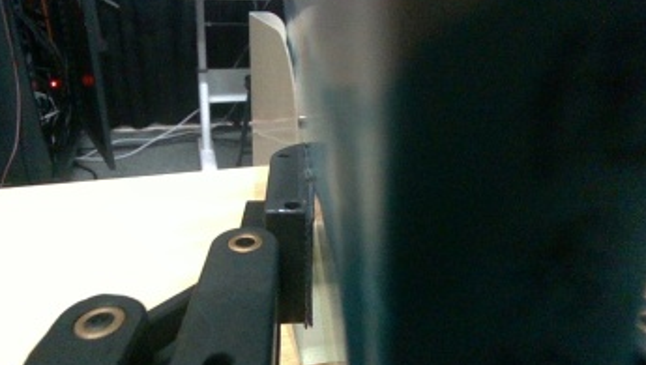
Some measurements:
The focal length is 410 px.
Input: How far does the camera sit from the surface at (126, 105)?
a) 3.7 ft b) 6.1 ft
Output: b)
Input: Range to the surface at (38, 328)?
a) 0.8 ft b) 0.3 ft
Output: a)
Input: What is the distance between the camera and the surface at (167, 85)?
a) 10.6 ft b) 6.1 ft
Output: b)
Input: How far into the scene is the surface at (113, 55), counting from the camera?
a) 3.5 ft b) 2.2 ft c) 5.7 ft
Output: c)
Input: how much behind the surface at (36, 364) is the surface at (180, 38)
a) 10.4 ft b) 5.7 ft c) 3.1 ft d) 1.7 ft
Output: b)
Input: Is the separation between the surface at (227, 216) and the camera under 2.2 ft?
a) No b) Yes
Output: b)
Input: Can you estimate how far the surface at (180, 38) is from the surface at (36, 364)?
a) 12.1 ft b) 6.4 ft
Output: b)
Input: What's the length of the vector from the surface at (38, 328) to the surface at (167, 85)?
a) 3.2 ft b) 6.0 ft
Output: b)
